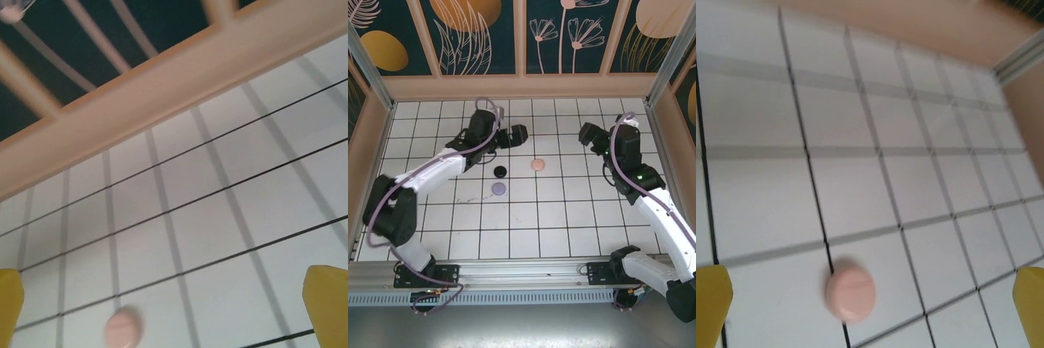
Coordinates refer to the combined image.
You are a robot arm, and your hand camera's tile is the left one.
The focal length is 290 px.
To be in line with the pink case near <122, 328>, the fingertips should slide 46 millimetres to the left.
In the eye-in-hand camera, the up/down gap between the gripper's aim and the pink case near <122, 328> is 273 millimetres down.
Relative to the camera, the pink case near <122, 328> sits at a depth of 375 millimetres.
